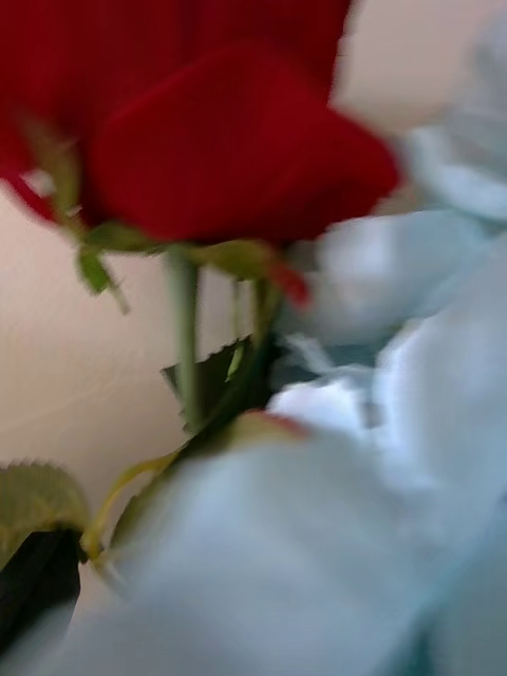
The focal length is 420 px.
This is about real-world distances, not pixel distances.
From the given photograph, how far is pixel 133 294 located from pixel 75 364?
0.090ft

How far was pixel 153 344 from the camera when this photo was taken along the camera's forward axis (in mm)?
123

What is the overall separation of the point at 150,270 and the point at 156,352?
0.025 meters

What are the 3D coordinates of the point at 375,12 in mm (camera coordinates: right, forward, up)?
(37, 124, 99)

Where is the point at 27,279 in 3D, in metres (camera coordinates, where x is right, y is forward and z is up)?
(-0.070, 0.129, 0.018)

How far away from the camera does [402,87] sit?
0.394 ft

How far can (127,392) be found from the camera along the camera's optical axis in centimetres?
12.1

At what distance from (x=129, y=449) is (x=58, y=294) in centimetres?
5.2

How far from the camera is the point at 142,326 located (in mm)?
124

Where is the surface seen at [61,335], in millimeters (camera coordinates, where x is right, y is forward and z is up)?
(-57, 125, 1)

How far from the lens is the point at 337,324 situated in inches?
4.18

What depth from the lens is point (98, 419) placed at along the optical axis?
0.397ft

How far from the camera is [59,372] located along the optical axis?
0.407 ft

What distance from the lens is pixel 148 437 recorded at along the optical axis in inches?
4.71

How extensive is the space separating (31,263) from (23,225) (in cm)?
1.3

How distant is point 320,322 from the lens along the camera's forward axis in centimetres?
10.8
